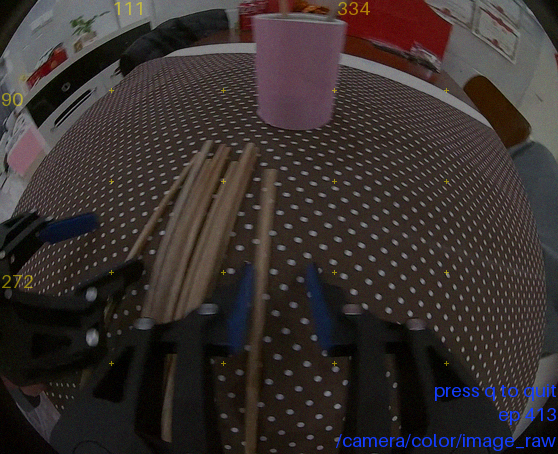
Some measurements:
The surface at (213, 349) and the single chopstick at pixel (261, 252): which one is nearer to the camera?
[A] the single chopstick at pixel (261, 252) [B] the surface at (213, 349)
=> [B]
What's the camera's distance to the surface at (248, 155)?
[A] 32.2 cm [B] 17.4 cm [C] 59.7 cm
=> [B]
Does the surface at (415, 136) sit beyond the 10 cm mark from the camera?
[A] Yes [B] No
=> [A]
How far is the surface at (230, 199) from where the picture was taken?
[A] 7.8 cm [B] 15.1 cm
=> [B]
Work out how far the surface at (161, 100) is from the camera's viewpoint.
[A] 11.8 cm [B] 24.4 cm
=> [B]
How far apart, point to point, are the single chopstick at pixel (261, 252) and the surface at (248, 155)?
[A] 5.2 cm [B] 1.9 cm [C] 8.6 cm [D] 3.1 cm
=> [C]
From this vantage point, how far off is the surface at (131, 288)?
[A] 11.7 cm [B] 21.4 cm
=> [A]
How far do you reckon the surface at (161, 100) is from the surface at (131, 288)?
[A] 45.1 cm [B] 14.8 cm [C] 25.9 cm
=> [C]
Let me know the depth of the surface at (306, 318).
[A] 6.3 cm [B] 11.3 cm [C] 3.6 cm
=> [B]
